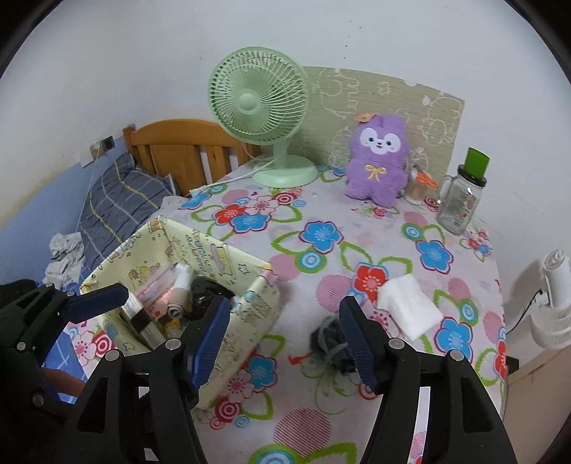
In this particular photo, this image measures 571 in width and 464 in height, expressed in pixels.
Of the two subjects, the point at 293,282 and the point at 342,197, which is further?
the point at 342,197

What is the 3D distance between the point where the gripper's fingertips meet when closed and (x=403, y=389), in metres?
0.087

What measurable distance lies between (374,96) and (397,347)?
0.552m

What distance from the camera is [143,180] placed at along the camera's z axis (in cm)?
87.8

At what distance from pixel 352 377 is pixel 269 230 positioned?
279 millimetres

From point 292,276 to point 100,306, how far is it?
0.253 m

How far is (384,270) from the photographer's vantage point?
0.321 m

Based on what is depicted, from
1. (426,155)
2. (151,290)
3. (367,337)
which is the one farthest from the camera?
(426,155)

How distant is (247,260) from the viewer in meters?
0.220

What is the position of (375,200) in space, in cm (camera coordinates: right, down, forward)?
(20.0, -9.6, 44.4)

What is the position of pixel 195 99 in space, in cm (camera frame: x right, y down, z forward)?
(-33.3, -54.5, 64.4)

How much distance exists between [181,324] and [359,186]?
0.417m

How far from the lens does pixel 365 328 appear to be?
8.6 cm

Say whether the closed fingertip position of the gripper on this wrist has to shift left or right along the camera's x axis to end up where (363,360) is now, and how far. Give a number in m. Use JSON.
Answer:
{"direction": "right", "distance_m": 0.032}

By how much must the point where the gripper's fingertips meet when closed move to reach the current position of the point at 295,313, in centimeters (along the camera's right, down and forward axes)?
(1.4, 5.4, 14.7)

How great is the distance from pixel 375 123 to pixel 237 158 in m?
0.502

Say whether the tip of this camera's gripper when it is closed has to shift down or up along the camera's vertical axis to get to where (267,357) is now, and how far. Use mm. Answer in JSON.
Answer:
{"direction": "down", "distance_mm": 96}

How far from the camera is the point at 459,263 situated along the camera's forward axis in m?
0.319

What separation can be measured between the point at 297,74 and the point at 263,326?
1.300ft

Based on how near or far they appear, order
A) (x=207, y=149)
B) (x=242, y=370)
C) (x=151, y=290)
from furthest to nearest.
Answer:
(x=207, y=149)
(x=151, y=290)
(x=242, y=370)

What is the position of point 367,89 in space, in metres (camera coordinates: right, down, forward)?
(0.202, -0.376, 0.407)

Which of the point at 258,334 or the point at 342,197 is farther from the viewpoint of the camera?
the point at 342,197

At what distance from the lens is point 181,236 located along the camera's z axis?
0.262 metres

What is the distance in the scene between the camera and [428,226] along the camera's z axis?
39.7 cm

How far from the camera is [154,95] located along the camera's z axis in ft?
2.321

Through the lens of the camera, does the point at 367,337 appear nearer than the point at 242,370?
Yes

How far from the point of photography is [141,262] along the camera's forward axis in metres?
0.266
